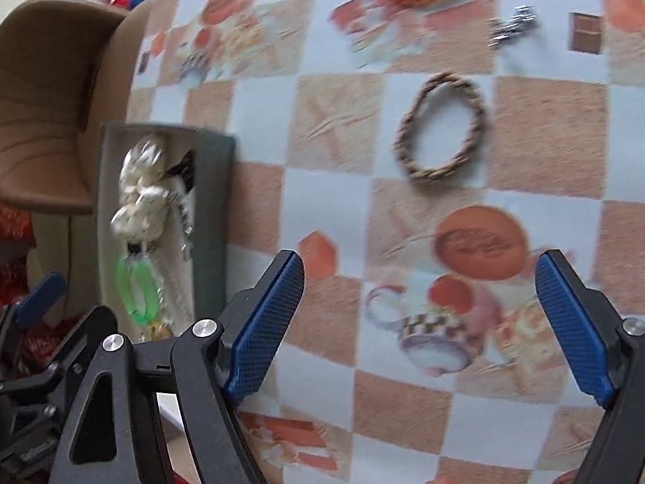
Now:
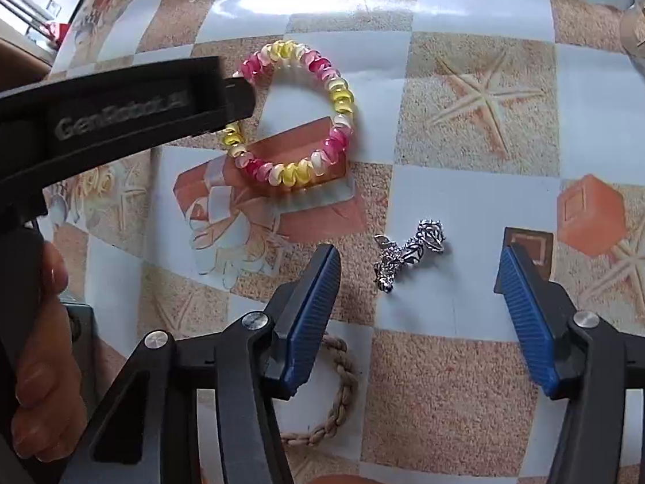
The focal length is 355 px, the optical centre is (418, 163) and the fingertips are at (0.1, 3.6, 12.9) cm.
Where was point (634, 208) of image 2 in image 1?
out of view
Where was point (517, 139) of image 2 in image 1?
out of view
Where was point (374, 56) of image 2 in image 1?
out of view
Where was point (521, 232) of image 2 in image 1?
[580, 15]
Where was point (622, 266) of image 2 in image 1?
out of view
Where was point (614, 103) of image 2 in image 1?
out of view
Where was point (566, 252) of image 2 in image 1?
[610, 27]
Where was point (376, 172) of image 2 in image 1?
out of view
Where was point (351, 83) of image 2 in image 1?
out of view
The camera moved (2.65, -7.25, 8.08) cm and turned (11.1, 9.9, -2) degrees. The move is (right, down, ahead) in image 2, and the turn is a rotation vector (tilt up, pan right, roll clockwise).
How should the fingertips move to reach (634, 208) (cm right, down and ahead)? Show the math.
In image 1: out of view, so can't triangulate
Estimated depth ≈ 12.3 cm
Right of the camera ≈ 8.7 cm
Down from the camera ≈ 1.8 cm
From the fingertips = (right, down, depth) − fingertips = (8.7, 1.8, 12.3) − (0.1, 3.6, 12.9) = (8.6, -1.8, -0.6) cm
Between the fingers? no
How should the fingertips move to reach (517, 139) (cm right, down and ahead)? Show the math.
In image 1: out of view, so can't triangulate
Estimated depth ≈ 13.6 cm
Right of the camera = (x − centre x) × depth / focal length = (517 − 418) × 13.6 / 355 = 3.8 cm
Down from the camera = (y − centre y) × depth / focal length = (139 − 163) × 13.6 / 355 = -0.9 cm
From the fingertips = (right, down, depth) − fingertips = (3.8, -0.9, 13.6) − (0.1, 3.6, 12.9) = (3.7, -4.5, 0.7) cm
Between the fingers? no
